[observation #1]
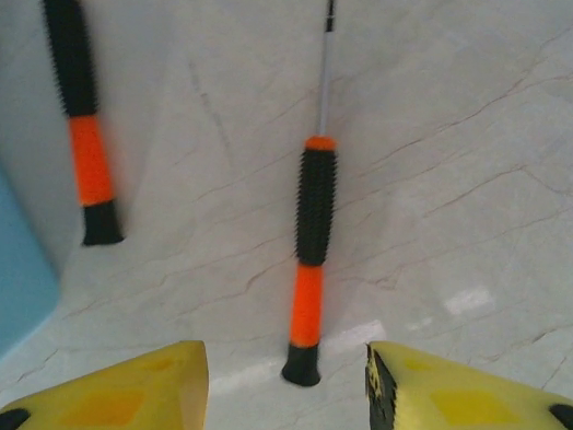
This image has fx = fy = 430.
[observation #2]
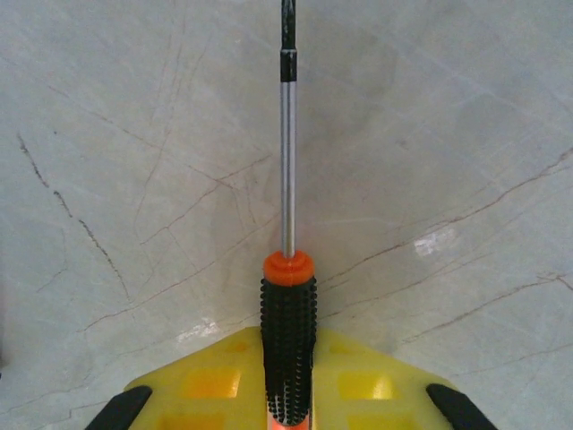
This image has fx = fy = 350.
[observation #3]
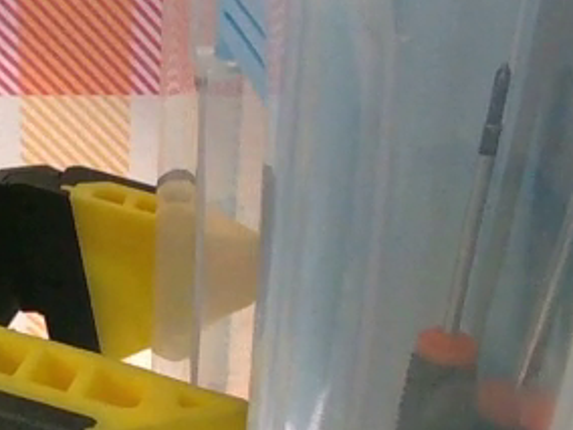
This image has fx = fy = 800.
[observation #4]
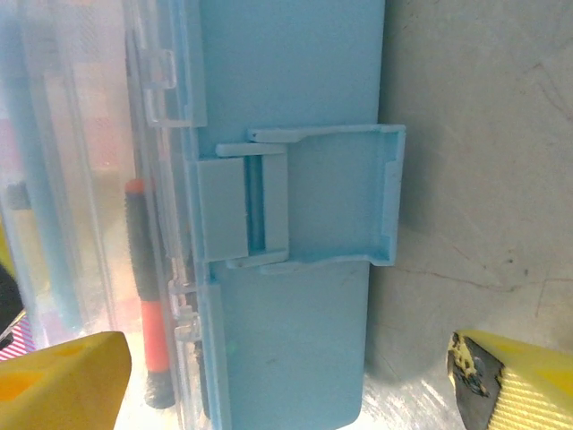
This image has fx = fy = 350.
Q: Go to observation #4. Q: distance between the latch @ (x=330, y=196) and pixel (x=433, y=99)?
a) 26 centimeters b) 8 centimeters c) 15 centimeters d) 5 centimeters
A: d
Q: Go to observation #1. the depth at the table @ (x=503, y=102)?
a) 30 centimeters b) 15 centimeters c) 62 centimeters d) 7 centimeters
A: b
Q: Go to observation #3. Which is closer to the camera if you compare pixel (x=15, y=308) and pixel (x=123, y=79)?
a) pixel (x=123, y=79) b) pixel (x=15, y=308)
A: b
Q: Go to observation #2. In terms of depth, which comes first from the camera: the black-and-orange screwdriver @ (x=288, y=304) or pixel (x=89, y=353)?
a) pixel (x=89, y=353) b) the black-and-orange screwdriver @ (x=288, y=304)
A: b
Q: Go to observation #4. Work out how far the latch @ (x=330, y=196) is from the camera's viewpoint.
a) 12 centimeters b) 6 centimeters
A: a
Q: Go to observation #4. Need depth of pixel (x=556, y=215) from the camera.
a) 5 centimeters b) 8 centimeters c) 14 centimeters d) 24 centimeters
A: b
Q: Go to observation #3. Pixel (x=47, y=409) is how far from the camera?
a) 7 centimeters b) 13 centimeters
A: b
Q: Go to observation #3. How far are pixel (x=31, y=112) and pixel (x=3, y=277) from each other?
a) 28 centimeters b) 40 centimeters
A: b
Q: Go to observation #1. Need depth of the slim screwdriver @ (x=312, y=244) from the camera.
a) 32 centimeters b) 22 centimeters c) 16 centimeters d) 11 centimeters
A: c
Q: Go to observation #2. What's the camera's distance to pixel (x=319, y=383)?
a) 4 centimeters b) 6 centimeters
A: b
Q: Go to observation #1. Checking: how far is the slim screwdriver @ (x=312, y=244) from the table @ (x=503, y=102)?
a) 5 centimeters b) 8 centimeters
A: b
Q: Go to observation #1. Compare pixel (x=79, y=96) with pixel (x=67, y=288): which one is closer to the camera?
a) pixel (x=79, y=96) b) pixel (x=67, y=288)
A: a
